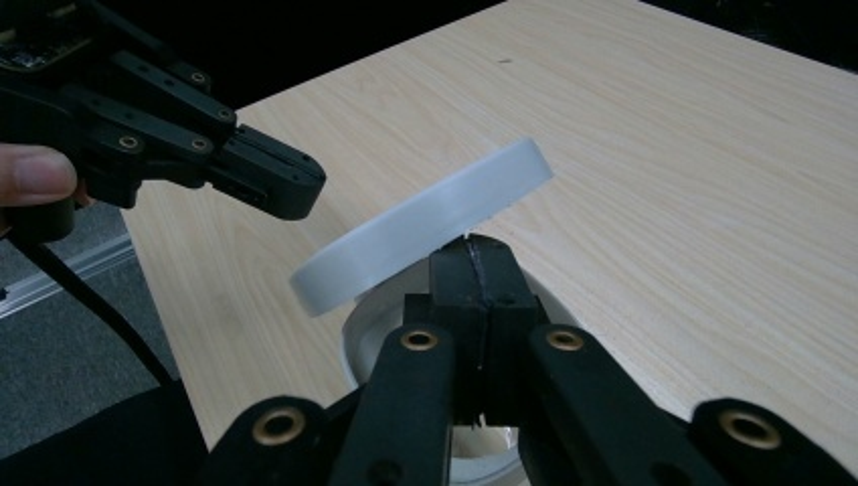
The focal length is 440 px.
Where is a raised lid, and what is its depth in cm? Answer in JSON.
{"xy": [425, 223], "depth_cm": 9.4}
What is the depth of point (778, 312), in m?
0.256
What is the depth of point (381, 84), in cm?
44.1
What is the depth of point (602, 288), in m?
0.275
